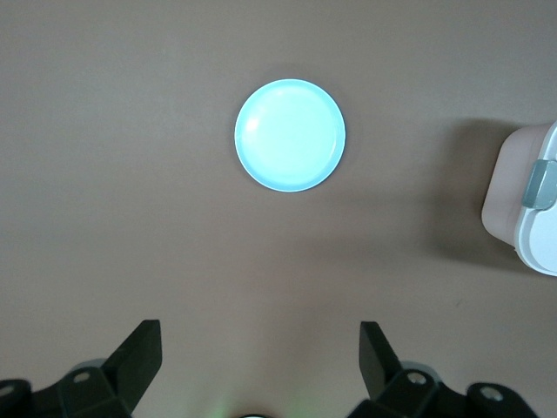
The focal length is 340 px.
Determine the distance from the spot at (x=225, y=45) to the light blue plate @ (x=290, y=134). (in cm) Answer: About 18.1cm apart.
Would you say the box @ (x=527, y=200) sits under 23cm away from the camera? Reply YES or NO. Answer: NO.
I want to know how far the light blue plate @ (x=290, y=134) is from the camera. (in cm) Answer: Depth: 57.9cm.
